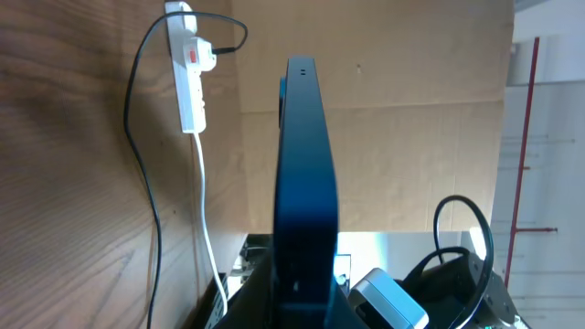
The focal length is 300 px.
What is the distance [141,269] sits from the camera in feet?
1.230

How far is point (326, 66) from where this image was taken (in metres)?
0.891

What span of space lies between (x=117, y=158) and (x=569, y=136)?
4170 millimetres

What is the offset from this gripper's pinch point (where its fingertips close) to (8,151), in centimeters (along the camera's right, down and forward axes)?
(-20.8, -4.4, 11.9)

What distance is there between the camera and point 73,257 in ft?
0.882

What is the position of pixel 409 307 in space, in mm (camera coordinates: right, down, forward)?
(68, 84, 173)

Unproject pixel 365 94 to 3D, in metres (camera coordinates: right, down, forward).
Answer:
(0.213, -0.213, 0.900)

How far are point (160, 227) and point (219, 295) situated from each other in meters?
0.263

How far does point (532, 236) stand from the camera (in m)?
3.357

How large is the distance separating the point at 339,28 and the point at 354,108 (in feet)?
0.769

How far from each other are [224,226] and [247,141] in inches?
12.97

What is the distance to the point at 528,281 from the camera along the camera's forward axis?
136.78 inches

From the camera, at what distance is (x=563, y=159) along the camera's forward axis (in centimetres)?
316.0

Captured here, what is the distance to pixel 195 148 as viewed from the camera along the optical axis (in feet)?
1.860

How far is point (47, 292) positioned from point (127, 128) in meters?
0.187

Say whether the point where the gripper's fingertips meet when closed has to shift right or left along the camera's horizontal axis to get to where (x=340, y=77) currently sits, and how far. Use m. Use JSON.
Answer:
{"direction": "right", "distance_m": 0.139}

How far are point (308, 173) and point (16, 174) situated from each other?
0.857 feet

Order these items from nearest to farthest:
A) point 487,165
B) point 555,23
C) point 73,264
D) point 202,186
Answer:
point 73,264, point 202,186, point 487,165, point 555,23

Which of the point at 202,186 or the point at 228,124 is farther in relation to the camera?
the point at 228,124

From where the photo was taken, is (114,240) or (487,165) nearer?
(114,240)

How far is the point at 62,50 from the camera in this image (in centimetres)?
26.4

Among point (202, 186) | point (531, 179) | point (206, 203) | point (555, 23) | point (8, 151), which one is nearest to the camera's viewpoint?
point (8, 151)

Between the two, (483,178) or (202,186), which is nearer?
(202,186)

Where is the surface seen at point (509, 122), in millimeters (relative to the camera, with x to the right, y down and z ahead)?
(2292, -448, 3136)

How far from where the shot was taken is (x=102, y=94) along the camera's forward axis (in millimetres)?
316

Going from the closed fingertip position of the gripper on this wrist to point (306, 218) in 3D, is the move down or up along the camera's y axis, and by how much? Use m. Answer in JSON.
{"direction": "up", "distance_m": 0.024}

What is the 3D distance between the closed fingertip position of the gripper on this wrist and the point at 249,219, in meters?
0.947
